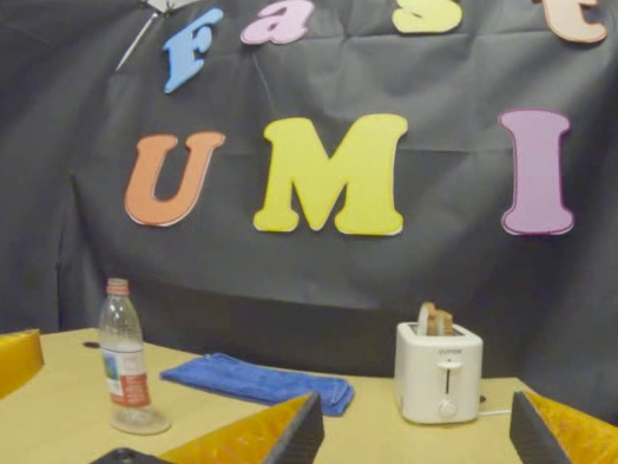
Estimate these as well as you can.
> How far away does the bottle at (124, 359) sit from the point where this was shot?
43.6 centimetres.
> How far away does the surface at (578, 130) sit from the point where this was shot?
62.8 centimetres.
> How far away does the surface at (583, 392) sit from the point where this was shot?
57.8 centimetres.
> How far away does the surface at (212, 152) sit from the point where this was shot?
100.7 centimetres.
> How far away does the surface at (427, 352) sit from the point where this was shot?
52.0 centimetres.
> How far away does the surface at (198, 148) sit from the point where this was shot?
102.7 centimetres.
